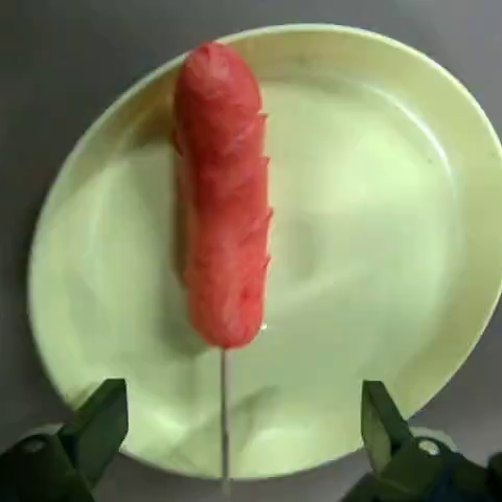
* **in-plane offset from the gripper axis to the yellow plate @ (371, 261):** right 0.05 m / up 0.05 m
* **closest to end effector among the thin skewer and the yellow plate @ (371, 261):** the thin skewer
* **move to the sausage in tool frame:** left 0.01 m / up 0.07 m / back 0.02 m
